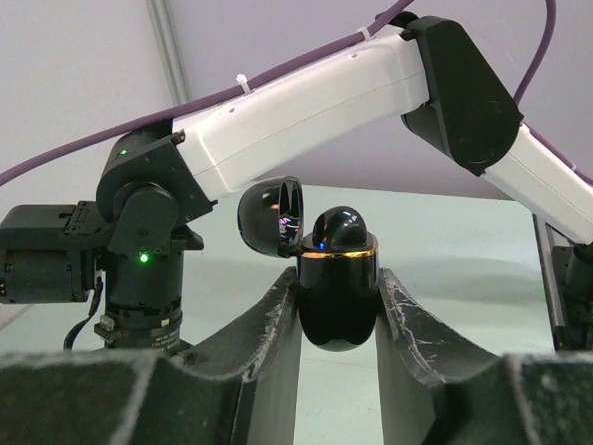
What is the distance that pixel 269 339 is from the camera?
0.083 meters

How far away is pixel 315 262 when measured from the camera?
10.8 cm

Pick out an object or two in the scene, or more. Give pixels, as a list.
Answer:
- open charging case [338, 318]

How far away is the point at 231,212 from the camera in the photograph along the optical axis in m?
0.840

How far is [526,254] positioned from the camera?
0.617 meters

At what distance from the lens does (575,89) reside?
670mm

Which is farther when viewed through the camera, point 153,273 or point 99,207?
point 153,273

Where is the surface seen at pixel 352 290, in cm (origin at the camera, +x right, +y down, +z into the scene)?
(1.5, 1.8, 11.3)

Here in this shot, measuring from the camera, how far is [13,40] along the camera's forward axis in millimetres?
634

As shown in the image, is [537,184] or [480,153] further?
[537,184]

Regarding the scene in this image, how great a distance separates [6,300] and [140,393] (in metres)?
0.346

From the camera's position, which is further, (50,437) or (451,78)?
(451,78)

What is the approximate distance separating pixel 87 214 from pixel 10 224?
0.045 m

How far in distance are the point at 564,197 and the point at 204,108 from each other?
0.334 metres

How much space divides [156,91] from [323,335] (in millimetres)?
902

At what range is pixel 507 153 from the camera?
343 mm

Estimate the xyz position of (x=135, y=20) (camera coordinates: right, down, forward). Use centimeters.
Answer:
(-29.4, -37.3, 82.9)

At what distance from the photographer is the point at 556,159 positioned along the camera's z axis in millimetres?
364
